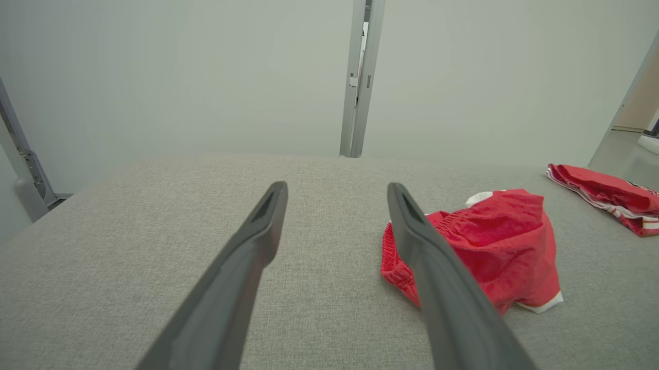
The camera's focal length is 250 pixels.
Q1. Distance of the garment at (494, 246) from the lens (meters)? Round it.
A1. 0.19 m

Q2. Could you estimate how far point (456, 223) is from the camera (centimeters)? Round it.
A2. 21 cm

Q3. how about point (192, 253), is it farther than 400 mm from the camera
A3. no

